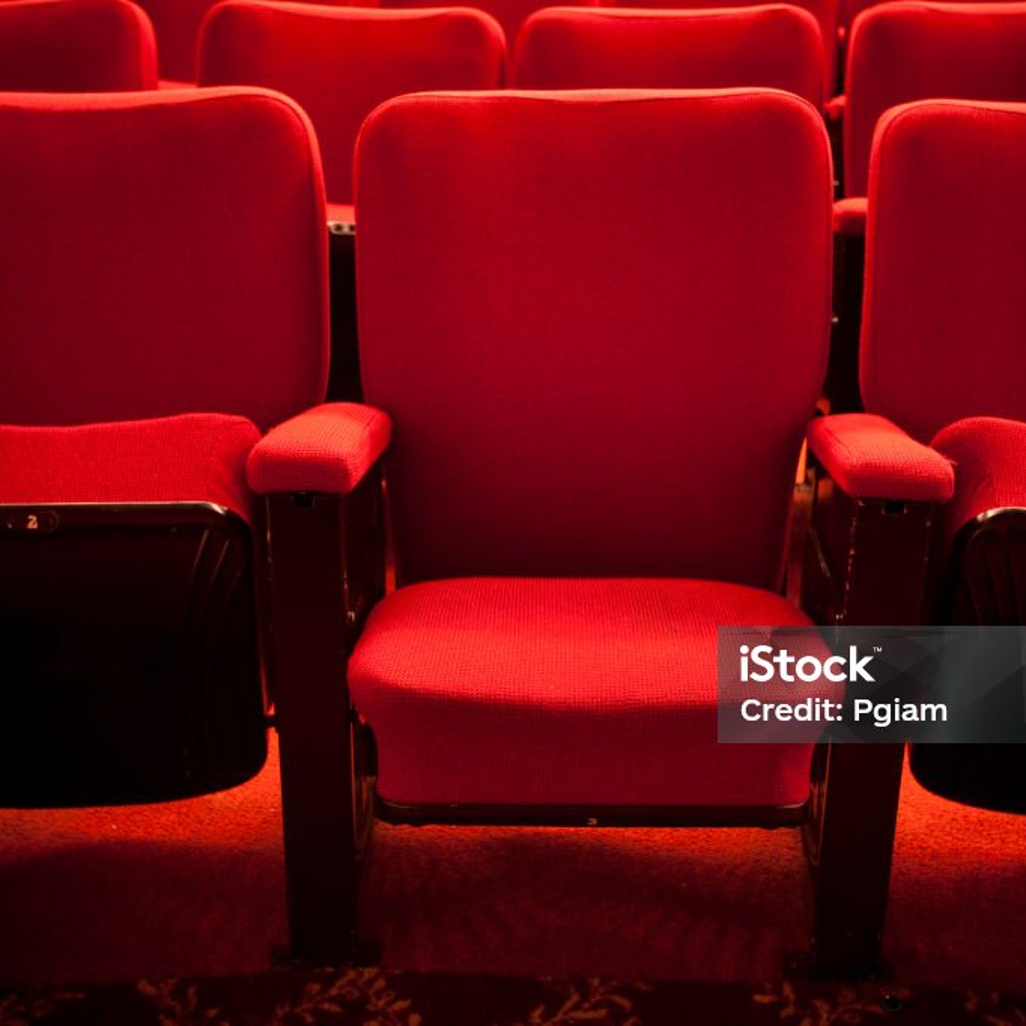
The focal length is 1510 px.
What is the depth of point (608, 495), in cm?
170.4
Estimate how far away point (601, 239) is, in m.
1.669
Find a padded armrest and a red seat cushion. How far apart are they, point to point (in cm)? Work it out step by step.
Padded armrest: at (879, 459), depth ≈ 136.6 cm
Red seat cushion: at (566, 694), depth ≈ 137.6 cm
Gap across the image ≈ 35.5 cm
Depth gap = 137.6 - 136.6 = 1.0 cm
Distance = sqrt(gap across the image^2 + depth gap^2) = sqrt(35.5^2 + 1.0^2) = 35.5 cm
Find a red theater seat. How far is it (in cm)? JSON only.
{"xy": [597, 441], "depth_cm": 169.1}
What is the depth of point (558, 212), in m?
1.667
